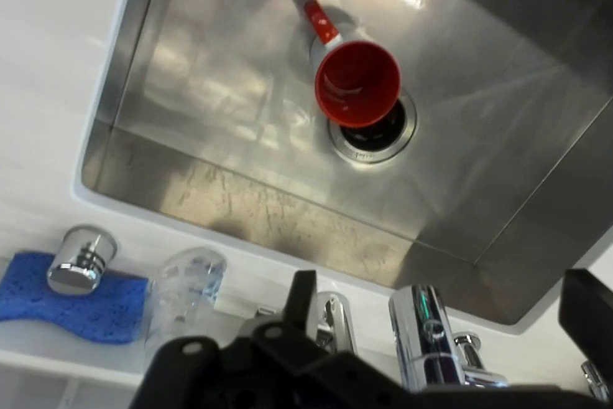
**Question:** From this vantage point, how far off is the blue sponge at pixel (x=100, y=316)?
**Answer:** 40.7 centimeters

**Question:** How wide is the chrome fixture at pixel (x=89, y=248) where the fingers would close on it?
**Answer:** 4.2 centimeters

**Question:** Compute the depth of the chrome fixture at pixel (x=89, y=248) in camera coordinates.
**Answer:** 41.0 centimeters

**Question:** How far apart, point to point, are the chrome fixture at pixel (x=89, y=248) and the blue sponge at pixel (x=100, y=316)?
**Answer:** 6.2 centimeters

